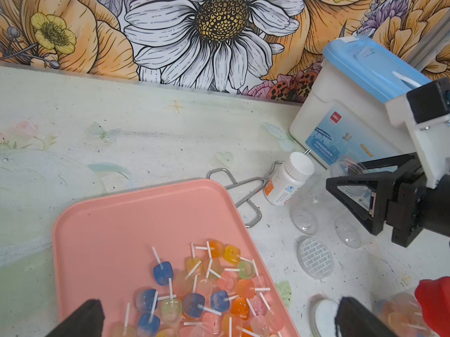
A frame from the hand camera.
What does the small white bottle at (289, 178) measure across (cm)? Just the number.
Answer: 4.1
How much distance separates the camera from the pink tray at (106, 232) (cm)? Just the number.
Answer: 28.2
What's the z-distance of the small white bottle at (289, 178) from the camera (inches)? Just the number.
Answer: 14.2
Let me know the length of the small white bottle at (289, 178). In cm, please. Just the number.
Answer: 9.0
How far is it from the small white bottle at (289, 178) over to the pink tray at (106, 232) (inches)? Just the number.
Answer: 9.9
